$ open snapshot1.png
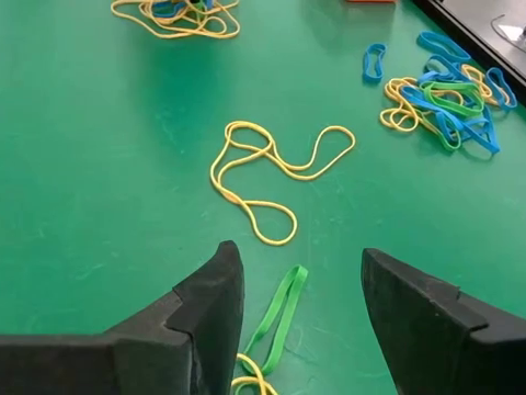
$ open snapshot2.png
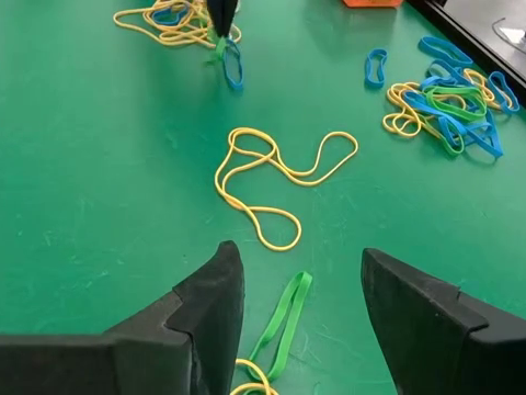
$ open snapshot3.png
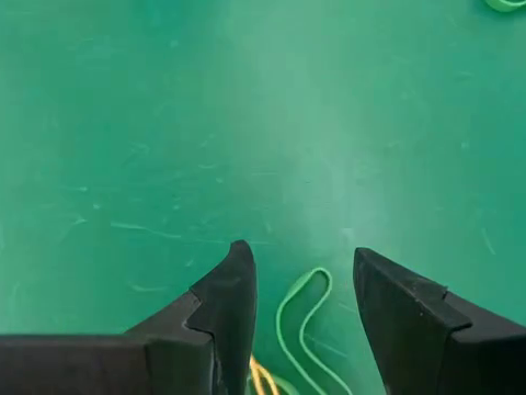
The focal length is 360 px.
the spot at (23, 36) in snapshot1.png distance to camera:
352 mm
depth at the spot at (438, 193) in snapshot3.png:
176 mm
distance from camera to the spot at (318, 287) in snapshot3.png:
169 mm
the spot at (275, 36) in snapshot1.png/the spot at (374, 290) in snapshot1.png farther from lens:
the spot at (275, 36) in snapshot1.png
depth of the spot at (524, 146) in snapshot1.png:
362 mm
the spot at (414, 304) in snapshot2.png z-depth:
74 mm
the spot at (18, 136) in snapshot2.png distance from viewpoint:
286 mm
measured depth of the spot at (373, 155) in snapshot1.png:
321 mm
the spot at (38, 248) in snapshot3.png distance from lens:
183 mm
